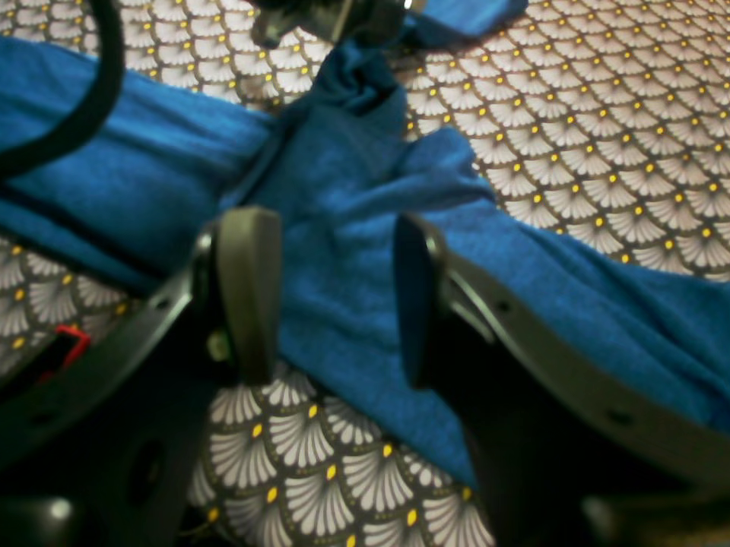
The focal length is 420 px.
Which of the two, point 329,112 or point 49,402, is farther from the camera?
point 329,112

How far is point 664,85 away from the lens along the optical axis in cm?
33.5

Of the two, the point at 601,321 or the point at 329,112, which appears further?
the point at 329,112

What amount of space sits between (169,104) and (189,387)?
0.256m

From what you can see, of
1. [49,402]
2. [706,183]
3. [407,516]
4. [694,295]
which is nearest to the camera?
[49,402]

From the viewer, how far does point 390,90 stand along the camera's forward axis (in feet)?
0.953

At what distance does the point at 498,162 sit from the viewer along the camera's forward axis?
28.7 centimetres

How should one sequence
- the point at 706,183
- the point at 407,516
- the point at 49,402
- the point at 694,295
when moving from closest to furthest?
the point at 49,402, the point at 407,516, the point at 694,295, the point at 706,183

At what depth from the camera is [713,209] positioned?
0.280m

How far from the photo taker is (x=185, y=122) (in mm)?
266

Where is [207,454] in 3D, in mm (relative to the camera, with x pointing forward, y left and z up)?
(184, 72, -83)

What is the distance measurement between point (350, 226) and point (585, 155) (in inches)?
6.94

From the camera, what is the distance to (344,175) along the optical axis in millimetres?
249

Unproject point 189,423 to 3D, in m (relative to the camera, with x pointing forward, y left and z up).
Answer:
(0.083, 0.036, -0.031)

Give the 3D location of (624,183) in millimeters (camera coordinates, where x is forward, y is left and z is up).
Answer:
(285, -169, 59)

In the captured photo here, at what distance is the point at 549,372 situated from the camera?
66 mm

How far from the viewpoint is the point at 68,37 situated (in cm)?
31.0

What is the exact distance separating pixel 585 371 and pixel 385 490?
0.476 feet

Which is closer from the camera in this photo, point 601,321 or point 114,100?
point 601,321

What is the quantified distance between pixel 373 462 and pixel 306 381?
1.92 inches

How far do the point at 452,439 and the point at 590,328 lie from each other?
0.280ft

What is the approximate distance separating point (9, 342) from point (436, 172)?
0.817 ft

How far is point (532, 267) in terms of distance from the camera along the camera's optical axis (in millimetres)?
217
